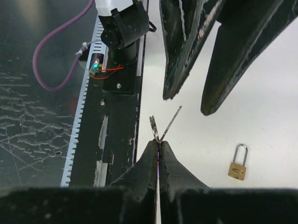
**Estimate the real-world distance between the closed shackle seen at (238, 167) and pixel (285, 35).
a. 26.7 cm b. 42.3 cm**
b

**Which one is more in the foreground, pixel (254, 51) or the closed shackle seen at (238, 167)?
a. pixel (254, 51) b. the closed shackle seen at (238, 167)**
a

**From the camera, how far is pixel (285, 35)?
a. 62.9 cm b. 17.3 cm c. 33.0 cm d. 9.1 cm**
a

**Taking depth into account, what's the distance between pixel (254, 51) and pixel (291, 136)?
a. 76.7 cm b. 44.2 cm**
b

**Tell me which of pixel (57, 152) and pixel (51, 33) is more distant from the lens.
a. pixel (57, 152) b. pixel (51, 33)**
b

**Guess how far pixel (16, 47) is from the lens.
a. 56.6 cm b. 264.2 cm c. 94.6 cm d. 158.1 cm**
a

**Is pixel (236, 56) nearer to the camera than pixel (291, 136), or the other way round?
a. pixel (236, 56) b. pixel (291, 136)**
a

